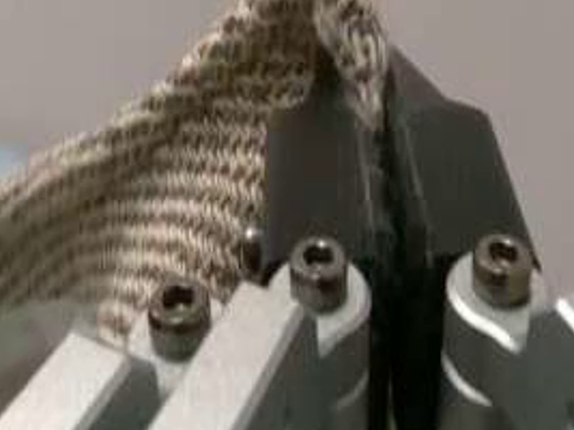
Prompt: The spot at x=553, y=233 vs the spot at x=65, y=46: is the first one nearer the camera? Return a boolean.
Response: True

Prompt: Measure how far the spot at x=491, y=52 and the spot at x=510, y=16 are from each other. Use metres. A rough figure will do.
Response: ~0.03 m

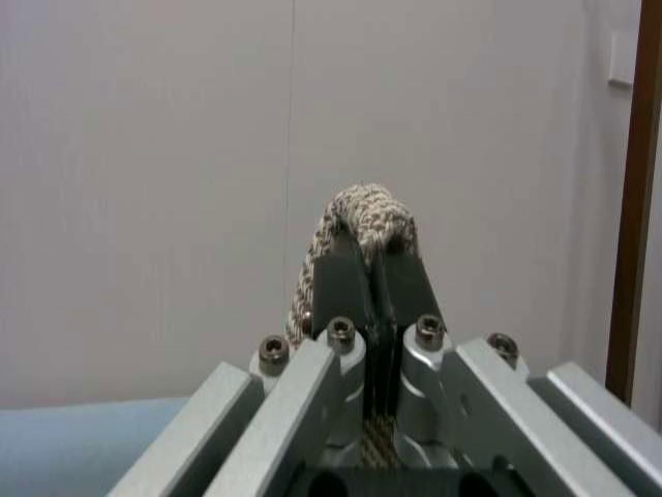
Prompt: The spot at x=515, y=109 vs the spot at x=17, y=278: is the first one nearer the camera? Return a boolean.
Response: False

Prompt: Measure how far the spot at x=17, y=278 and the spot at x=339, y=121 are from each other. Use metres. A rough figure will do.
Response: ~0.61 m

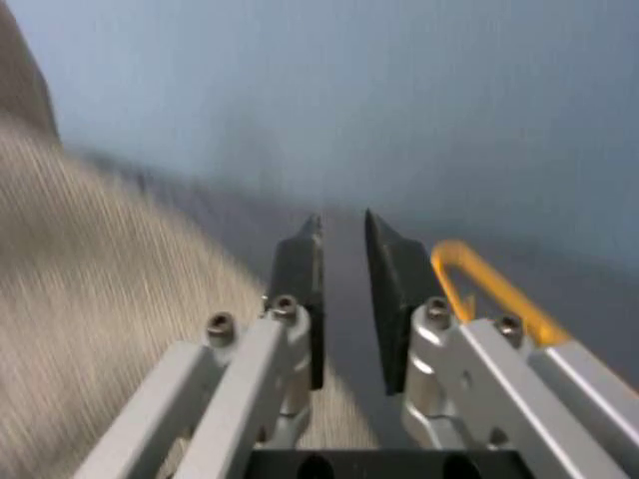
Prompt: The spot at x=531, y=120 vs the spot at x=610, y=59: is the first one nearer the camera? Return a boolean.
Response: False

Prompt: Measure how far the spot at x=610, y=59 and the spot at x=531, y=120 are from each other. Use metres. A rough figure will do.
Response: ~0.07 m

